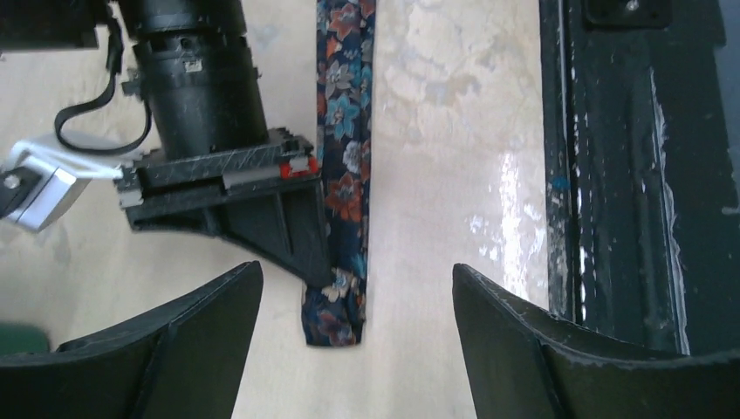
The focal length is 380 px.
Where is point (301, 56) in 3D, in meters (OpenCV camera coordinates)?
(-0.066, -0.138, 0.335)

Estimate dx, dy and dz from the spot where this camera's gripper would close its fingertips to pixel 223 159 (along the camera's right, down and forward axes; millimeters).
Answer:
(-66, -50, 34)

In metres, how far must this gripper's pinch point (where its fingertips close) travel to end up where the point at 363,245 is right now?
0.12

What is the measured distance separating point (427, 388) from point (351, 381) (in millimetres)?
51

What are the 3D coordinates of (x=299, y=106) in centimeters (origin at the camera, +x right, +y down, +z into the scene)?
(-6.4, -8.8, 32.0)

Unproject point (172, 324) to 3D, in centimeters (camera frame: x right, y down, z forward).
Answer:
(-4.7, 2.6, 8.6)

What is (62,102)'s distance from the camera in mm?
334

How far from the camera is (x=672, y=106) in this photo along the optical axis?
11.60 inches

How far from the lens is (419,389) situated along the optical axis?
0.826ft

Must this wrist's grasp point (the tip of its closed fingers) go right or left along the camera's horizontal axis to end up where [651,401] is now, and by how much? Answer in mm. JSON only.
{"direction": "right", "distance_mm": 43}

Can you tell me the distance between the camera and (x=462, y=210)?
28.7 centimetres

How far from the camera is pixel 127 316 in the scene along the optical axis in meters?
0.28

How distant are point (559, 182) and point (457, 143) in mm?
84

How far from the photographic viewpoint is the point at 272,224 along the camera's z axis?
0.733 feet

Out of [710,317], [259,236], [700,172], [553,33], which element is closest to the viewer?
[259,236]

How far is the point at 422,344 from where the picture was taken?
0.853 feet

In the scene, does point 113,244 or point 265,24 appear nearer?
point 113,244

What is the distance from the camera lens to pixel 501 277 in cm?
27.1

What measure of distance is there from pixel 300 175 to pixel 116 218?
19.4 centimetres

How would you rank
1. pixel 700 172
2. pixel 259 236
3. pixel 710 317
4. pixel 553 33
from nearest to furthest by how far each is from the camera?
pixel 259 236, pixel 710 317, pixel 700 172, pixel 553 33

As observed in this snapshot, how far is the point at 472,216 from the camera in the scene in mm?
285

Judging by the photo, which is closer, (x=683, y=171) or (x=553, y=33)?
(x=683, y=171)

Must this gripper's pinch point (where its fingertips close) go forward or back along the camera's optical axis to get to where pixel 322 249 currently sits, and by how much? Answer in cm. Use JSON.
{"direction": "forward", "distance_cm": 8.9}

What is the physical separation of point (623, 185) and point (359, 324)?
8.71 inches

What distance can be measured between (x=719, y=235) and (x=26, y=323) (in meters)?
0.51

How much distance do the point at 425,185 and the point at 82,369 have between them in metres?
0.26

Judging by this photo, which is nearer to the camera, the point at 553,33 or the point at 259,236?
the point at 259,236
